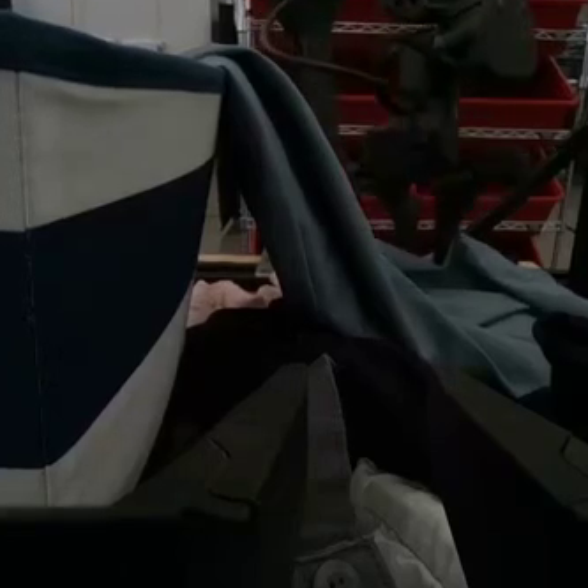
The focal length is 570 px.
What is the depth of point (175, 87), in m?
0.185
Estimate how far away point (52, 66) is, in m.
0.117
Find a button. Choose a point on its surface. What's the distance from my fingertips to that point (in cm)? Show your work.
Where the fingertips would meet: at (375, 393), depth ~ 11.0 cm
Button: at (336, 578), depth ~ 18.2 cm
Ahead = object depth - fingertip depth = 18.2 - 11.0 = 7.2 cm
Right of the fingertips ~ -0.6 cm
Down from the fingertips ~ 7.2 cm
Straight-line distance = sqrt(ahead**2 + right**2 + down**2) = sqrt(7.2**2 + (-0.6)**2 + 7.2**2) = 10.2 cm
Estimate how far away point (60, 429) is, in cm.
15.0
